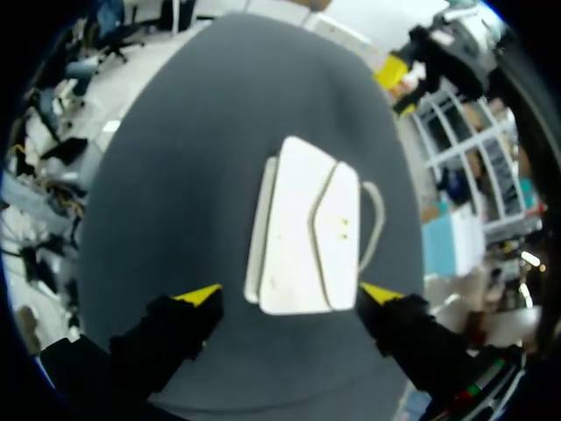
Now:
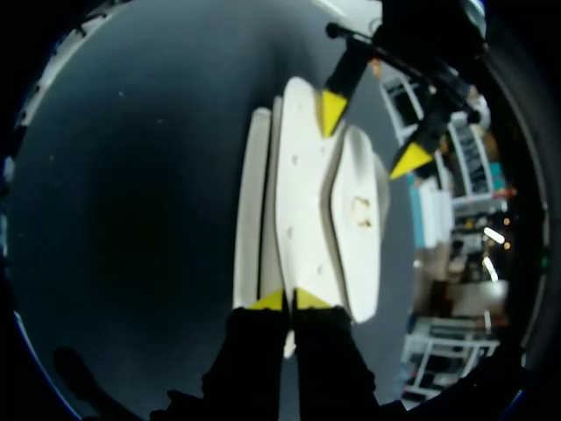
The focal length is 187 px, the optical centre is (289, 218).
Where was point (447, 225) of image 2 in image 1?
[478, 251]
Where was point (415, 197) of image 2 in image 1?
[447, 225]
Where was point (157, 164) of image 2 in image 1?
[207, 193]
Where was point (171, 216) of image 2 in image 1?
[214, 222]
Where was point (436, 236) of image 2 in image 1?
[467, 263]
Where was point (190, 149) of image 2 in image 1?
[227, 186]
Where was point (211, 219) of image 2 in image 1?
[238, 227]
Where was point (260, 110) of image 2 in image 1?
[271, 160]
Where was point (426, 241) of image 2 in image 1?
[457, 269]
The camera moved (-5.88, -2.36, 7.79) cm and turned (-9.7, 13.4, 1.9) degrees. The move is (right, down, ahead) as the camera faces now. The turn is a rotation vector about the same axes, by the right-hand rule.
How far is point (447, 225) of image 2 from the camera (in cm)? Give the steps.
Same point in image 1: (478, 251)
Lens distortion: too large to triangulate
Depth by eye ≈ 114.7 cm
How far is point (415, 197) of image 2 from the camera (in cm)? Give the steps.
Same point in image 1: (447, 225)
Lens distortion: too large to triangulate
Depth by eye ≈ 137.5 cm
